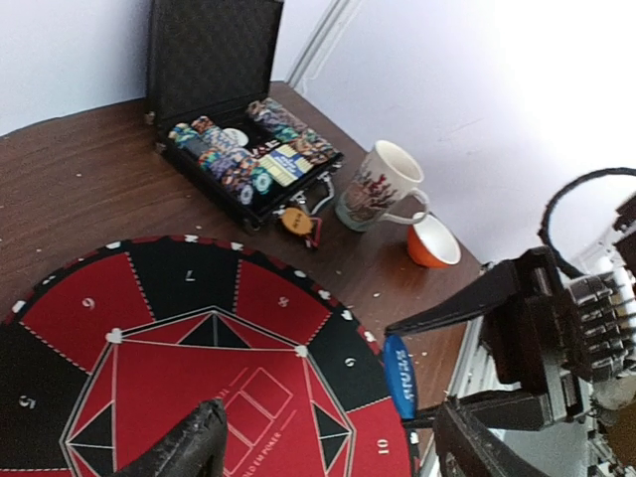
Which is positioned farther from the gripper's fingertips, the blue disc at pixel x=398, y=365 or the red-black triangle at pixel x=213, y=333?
the red-black triangle
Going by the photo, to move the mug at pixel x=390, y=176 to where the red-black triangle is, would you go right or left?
left
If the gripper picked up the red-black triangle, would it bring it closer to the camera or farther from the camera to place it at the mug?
farther
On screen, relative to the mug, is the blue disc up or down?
down
